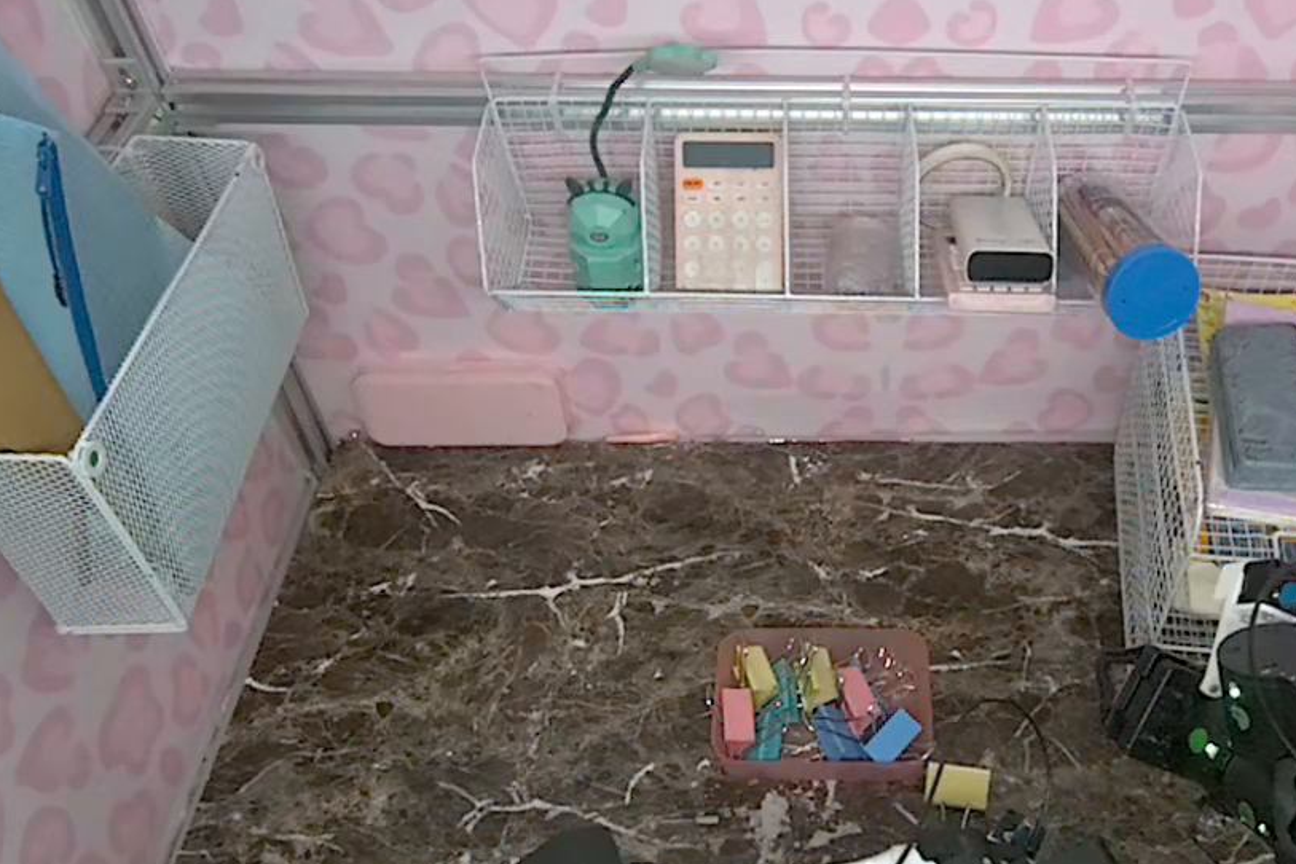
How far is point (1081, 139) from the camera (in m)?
0.978
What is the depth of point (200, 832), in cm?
96.8
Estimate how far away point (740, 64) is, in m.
0.966
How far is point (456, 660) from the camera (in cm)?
106.8
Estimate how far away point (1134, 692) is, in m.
0.746
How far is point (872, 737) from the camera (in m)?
0.983
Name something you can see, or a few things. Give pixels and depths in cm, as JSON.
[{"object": "pink binder clip", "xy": [864, 714], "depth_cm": 97.3}, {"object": "pink plastic storage box", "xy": [727, 764], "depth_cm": 98.5}, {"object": "tube with blue cap", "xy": [1151, 292], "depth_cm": 84.7}, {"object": "grey pencil case", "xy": [1272, 424], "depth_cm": 89.1}, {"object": "clear glass jar", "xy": [861, 246], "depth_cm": 98.3}, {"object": "white calculator", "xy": [729, 216], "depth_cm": 96.9}]
